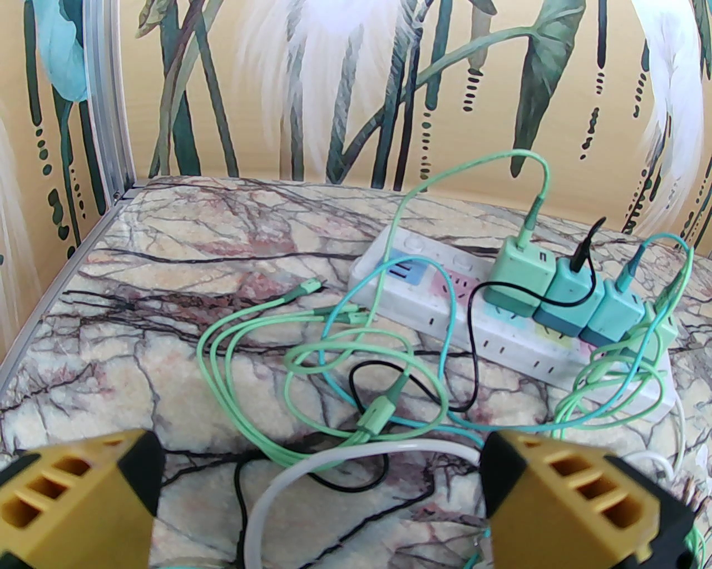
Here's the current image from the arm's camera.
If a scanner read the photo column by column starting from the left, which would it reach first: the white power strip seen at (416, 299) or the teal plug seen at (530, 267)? The white power strip
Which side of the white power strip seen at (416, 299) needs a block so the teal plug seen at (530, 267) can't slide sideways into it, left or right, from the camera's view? Right
